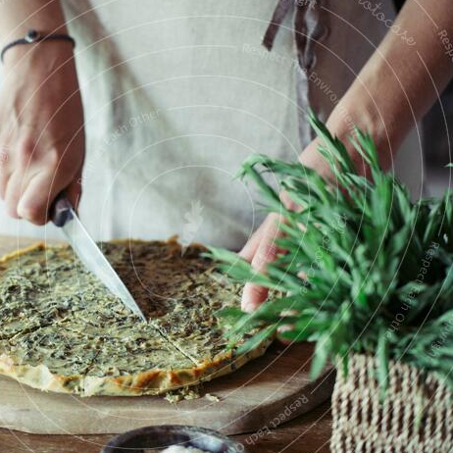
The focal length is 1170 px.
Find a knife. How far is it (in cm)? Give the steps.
Position in the image: (90, 252)
Opposite edges: (54, 201), (143, 321)
Span in pixels = √((143 − 54)² + (321 − 201)²) = 149 px
True span ≈ 13.8 cm
Distance = focal length × true span / span in pixels = 1170 × 13.8 / 149 = 108.4 cm
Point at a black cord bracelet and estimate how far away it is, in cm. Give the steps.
Position in the image: (36, 39)
Opposite edges: (2, 49), (70, 35)
Span in pixels = √((70 − 2)² + (49 − 35)²) = 69 px
True span ≈ 6.6 cm
Distance = focal length × true span / span in pixels = 1170 × 6.6 / 69 = 111.9 cm
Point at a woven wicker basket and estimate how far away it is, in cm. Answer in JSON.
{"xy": [394, 434], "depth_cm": 78.0}
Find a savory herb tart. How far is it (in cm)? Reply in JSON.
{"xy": [91, 324], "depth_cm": 99.5}
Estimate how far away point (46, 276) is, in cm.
108.6
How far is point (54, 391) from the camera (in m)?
0.910
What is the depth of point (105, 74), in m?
1.226
